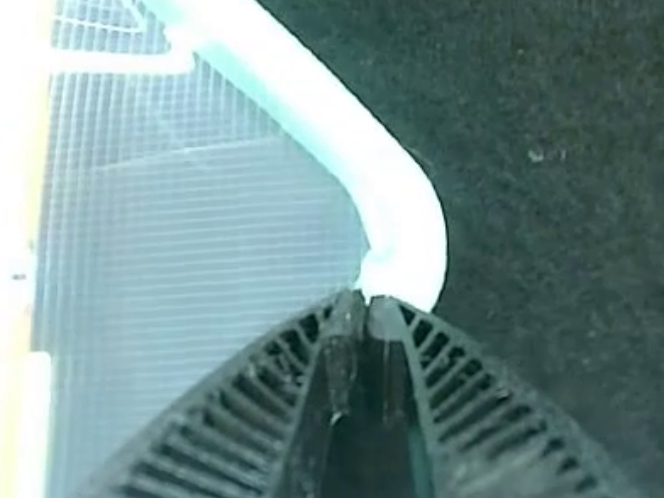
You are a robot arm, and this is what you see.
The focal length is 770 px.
* **farther of the surface at column 139, row 146 and the surface at column 341, row 363:** surface at column 139, row 146
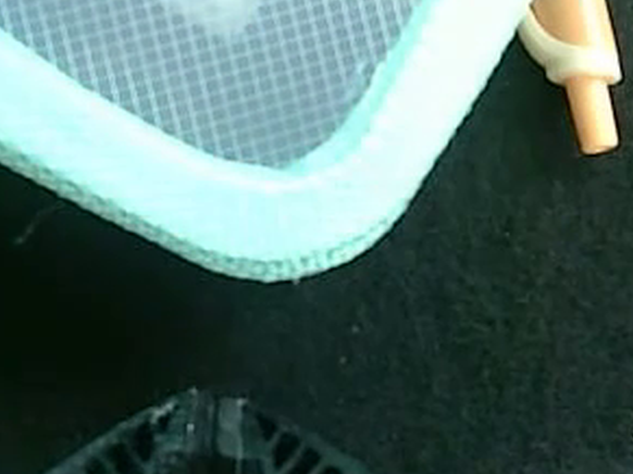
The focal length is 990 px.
* **farther of the surface at column 29, row 301 and the surface at column 22, row 101:** surface at column 29, row 301
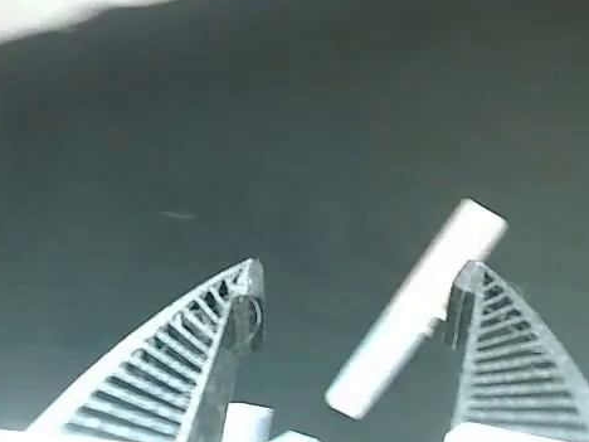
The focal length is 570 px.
* **farther of the surface at column 437, row 214 and the surface at column 173, row 1:** surface at column 173, row 1
